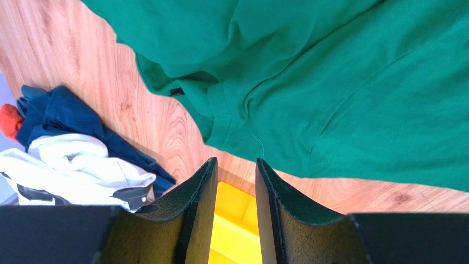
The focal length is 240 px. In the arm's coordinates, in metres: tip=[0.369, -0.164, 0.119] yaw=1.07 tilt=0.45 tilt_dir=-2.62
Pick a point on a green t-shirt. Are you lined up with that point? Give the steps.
Green t-shirt: at (329, 79)
Spot straight below the gripper: (275, 99)
Offset right in the image ≈ 0.042 m
Offset up in the image ≈ 0.024 m
Image right, in the arm's axes = (cos(yaw), sin(yaw)) = (cos(1.07), sin(1.07)) = (0.480, 0.877)
Image up, in the arm's axes = (-sin(yaw), cos(yaw)) = (-0.877, 0.480)
Move = offset right × image right + offset up × image up = 0.042 × (0.480, 0.877) + 0.024 × (-0.877, 0.480) = (-0.001, 0.048) m
New position = tip + move = (0.369, -0.164) + (-0.001, 0.048) = (0.368, -0.116) m
Distance to move = √((-0.001)² + 0.048²) = 0.048 m
Lined up (within 0.02 m)? 0.048 ≥ 0.02, so no
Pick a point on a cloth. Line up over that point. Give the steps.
Cloth: at (12, 119)
Spot straight below the gripper: (275, 99)
Offset right in the image ≈ -0.373 m
Offset up in the image ≈ -0.090 m
Image right, in the arm's axes = (cos(yaw), sin(yaw)) = (cos(1.07), sin(1.07)) = (0.480, 0.877)
Image up, in the arm's axes = (-sin(yaw), cos(yaw)) = (-0.877, 0.480)
Move = offset right × image right + offset up × image up = -0.373 × (0.480, 0.877) + (-0.090) × (-0.877, 0.480) = (-0.100, -0.370) m
New position = tip + move = (0.369, -0.164) + (-0.100, -0.370) = (0.269, -0.534) m
Distance to move = √((-0.100)² + (-0.370)²) = 0.383 m
Already lined up (within 0.02 m)? 0.383 ≥ 0.02, so no
